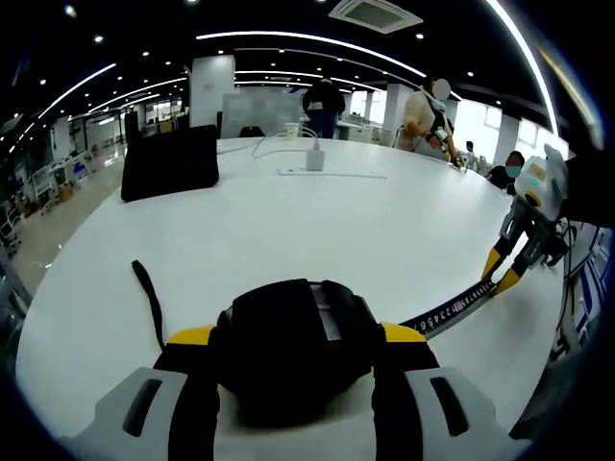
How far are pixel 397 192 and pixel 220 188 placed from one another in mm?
406

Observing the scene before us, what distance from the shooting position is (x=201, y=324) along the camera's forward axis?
0.490ft

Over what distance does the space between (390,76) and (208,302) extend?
21.911ft

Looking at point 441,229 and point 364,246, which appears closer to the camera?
point 364,246

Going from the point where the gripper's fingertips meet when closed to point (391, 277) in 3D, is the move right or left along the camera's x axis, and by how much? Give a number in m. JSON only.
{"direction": "right", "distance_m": 0.100}

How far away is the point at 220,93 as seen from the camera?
3.871 meters

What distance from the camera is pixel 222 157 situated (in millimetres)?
609

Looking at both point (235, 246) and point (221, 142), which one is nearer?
point (235, 246)

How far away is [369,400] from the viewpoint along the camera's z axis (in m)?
0.109

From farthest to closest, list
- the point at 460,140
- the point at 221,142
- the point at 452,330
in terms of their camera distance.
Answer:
the point at 460,140, the point at 221,142, the point at 452,330

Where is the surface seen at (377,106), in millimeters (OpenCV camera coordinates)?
(2362, -4083, 5219)

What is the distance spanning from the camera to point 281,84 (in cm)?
517.5

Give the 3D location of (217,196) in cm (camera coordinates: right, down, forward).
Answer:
(-15.9, -7.2, 35.4)

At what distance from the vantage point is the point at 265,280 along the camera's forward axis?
203 mm

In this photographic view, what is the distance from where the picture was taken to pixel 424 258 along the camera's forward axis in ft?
0.813

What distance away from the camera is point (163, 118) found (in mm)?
3975

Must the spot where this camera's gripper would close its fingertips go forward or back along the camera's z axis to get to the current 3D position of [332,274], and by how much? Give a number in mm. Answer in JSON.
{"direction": "forward", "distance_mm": 103}

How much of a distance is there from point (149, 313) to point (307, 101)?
290.4 cm

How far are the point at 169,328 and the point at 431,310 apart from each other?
25.3 centimetres

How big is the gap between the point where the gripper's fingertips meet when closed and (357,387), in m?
0.070

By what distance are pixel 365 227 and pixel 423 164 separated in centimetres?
86.7

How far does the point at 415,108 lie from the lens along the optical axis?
116.7 centimetres

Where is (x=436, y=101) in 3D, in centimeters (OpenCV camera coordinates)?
(105.2, -104.7, 107.7)

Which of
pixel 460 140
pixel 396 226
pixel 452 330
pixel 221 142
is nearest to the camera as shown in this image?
pixel 452 330

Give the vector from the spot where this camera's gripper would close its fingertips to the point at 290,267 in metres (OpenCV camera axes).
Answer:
(-0.017, -0.022, 0.107)

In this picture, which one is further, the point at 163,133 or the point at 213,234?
the point at 163,133

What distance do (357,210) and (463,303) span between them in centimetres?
23.2
